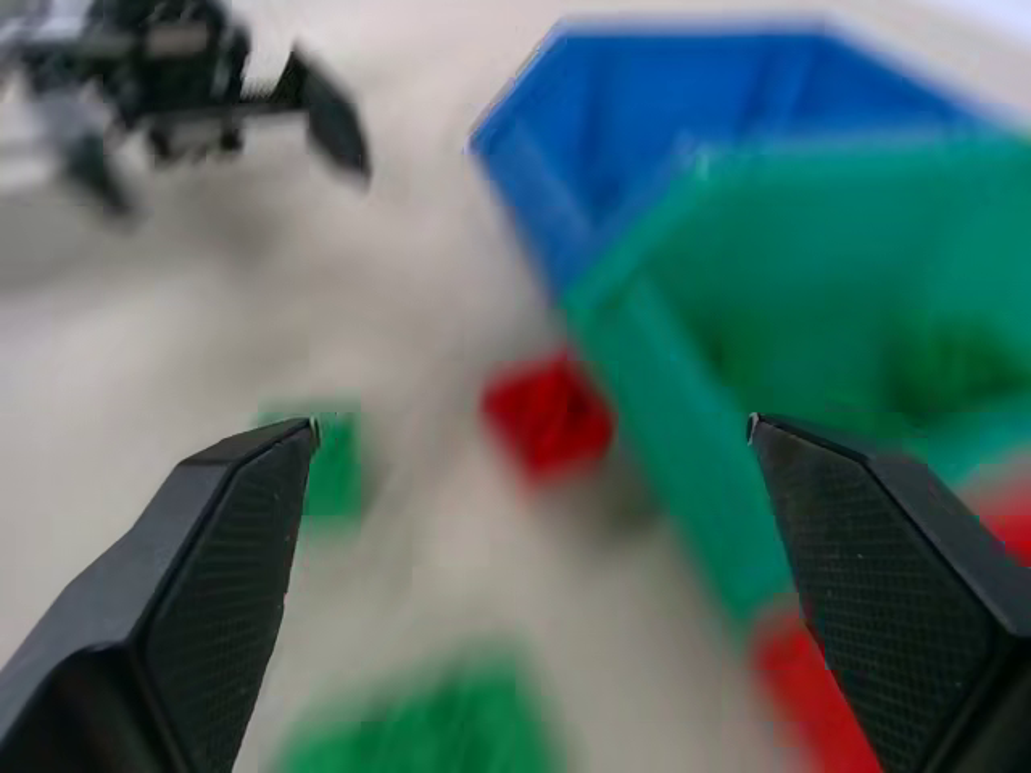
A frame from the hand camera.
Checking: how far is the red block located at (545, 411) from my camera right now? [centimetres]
21.6 centimetres from the camera.
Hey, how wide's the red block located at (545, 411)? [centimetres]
About 3.6 centimetres.
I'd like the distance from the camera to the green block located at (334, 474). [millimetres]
The camera is 200 millimetres from the green block located at (334, 474).
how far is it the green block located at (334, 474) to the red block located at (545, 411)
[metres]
About 0.072 metres.
